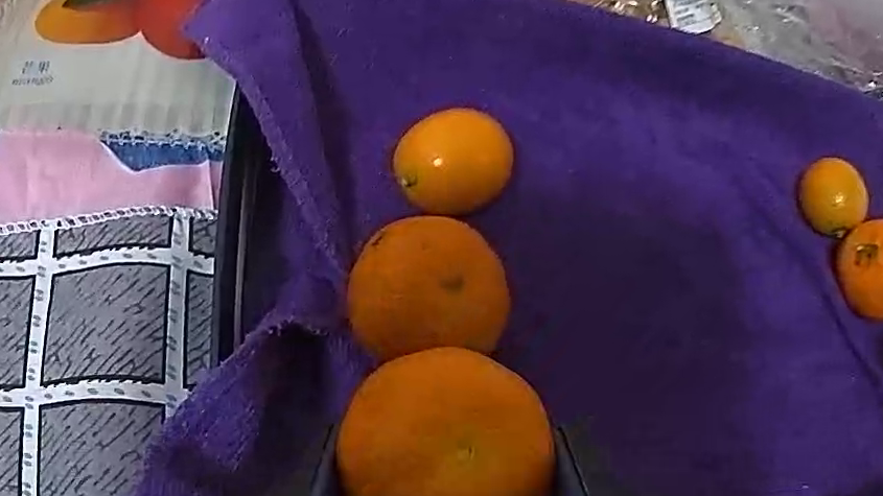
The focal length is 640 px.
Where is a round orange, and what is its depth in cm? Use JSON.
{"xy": [446, 441], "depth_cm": 10.3}
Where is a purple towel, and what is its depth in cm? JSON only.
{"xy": [684, 328], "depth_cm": 20.6}
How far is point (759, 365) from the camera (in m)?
0.208
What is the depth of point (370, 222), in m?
0.189
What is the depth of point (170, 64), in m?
0.202
